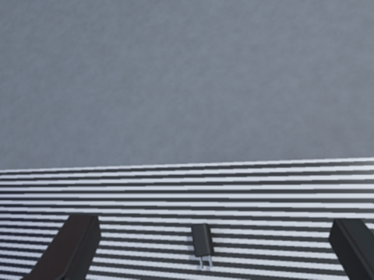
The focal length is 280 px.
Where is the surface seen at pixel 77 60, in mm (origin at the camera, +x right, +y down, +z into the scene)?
(-744, -544, 1981)

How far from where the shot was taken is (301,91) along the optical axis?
4.441 feet

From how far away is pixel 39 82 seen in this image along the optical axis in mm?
2031

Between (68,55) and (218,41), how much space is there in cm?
108.5

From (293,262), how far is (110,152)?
137.5 cm

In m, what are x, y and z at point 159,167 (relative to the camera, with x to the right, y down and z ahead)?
(-0.044, 0.045, 0.465)

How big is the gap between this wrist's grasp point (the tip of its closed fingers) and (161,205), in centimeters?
33.6

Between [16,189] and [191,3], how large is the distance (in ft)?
5.360

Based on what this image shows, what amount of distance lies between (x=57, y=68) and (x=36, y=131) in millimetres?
479

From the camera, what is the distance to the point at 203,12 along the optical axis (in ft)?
5.750

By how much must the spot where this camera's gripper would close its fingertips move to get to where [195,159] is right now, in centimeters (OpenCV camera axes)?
(3.4, 6.4, 130.0)

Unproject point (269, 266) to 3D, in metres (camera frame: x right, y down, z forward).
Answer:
(0.105, 0.162, 0.359)

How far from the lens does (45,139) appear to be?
5.938 ft

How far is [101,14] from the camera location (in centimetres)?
207.6

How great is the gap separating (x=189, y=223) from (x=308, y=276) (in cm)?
16.8

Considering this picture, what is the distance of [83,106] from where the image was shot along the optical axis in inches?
71.06

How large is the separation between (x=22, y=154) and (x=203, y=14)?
142.1 centimetres

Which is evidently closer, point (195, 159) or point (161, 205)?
point (161, 205)

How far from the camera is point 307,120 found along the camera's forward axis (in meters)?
1.294

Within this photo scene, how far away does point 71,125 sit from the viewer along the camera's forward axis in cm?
178.0

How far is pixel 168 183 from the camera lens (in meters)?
0.449
